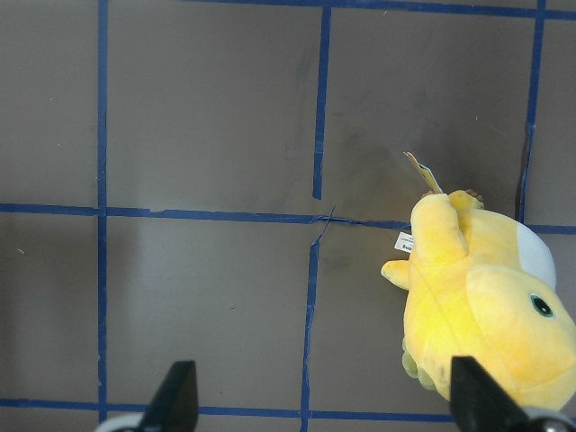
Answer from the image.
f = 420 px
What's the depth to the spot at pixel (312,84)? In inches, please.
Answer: 18.2in
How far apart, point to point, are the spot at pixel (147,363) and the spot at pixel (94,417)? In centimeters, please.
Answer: 9.4cm
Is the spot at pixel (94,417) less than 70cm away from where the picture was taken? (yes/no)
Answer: Yes
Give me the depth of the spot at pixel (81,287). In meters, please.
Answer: 0.482m
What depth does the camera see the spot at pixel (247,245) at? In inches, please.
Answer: 18.8in
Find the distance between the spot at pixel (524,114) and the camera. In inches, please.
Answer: 18.4in
